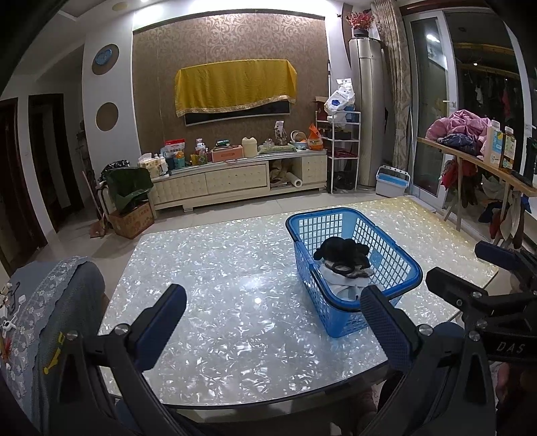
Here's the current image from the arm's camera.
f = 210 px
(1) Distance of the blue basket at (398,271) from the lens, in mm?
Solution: 323 mm
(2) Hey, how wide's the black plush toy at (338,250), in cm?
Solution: 5.1 cm
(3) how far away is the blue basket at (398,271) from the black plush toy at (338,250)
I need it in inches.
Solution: 5.0 in
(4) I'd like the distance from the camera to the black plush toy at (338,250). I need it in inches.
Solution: 15.1 in
